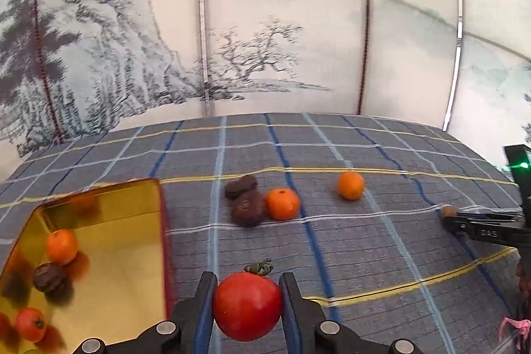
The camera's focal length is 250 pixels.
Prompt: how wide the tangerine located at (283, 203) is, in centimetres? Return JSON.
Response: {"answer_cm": 3.8}

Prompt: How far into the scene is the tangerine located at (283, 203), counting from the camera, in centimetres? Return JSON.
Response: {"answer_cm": 27.0}

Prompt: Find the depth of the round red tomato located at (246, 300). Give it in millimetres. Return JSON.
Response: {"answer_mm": 94}

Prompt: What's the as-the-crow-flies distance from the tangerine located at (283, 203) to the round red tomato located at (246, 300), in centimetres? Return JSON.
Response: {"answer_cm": 18.5}

